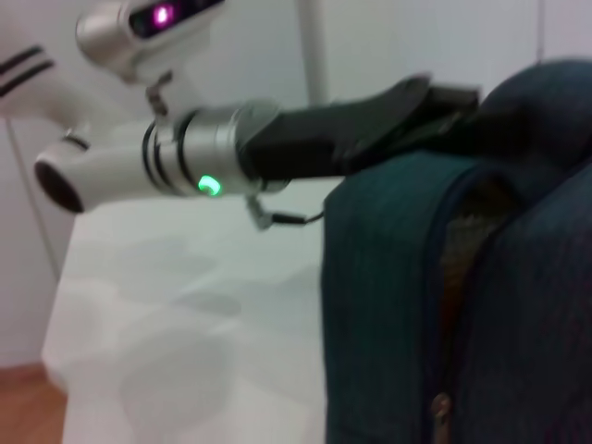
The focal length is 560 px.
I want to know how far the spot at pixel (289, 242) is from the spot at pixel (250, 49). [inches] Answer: Around 28.2 inches.
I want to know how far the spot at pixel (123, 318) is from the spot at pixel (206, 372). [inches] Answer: Around 4.5 inches.
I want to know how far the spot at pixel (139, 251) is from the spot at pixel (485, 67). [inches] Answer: Around 19.4 inches.
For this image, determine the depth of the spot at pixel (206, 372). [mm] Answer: Around 392 millimeters.
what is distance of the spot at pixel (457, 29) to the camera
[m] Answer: Around 0.761 meters.
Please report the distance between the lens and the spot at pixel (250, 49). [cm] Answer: Around 115.8 centimeters.
